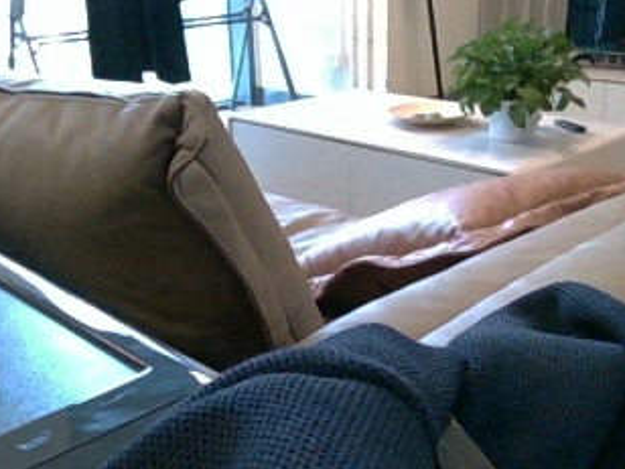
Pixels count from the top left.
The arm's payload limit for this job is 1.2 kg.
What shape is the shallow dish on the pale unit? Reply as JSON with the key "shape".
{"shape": "round"}
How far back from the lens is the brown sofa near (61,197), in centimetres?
67.3 cm
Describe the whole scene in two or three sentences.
This looks like a living room, with leather-look seating and cushions in the middle and dark blue textured fabric in the foreground. Behind them is a low, pale unit holding a potted plant, a shallow dish and a small dark object. Bright light comes in at the back, where a dark cloth hangs from a metal frame.
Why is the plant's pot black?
The plant's pot is white, not black.
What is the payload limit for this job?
The payload limit for this job is 1.2 kg.
